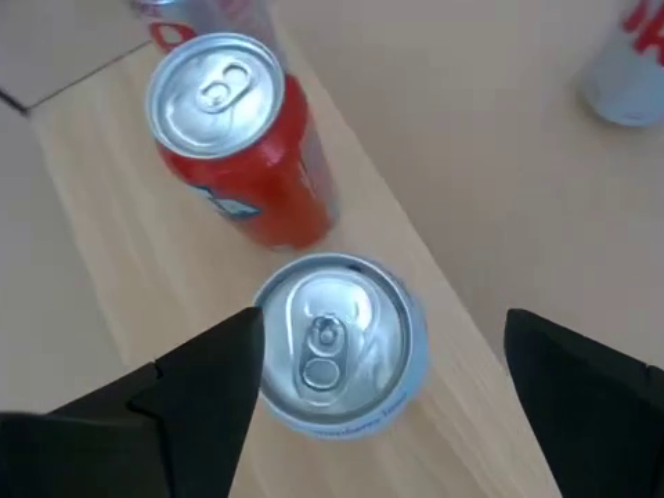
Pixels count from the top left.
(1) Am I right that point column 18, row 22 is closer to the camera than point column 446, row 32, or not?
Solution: no
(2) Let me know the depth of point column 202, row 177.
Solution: Estimated at 170 mm.
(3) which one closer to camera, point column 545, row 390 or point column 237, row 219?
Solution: Point column 545, row 390 is in front.
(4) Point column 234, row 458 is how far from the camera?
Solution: Approximately 88 mm.
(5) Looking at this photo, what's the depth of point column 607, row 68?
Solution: I'd estimate 287 mm.
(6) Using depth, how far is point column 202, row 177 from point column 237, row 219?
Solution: They're about 38 mm apart.
